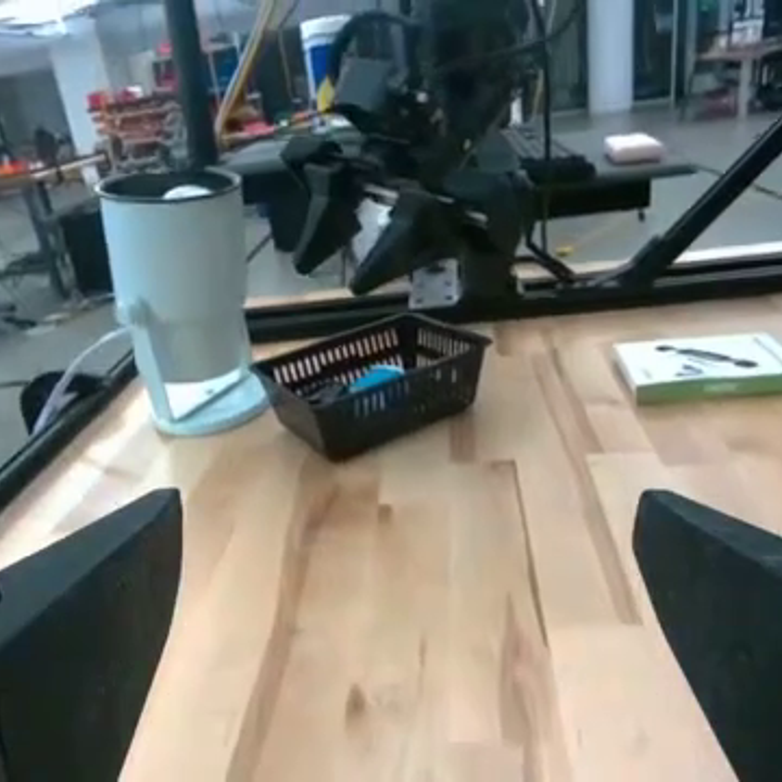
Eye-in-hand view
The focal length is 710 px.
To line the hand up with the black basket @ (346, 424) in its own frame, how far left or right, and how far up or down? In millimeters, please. The gripper should go 14 millimeters left and 128 millimeters down.
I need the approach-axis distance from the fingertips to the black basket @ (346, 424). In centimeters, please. Approximately 35.4 centimeters.
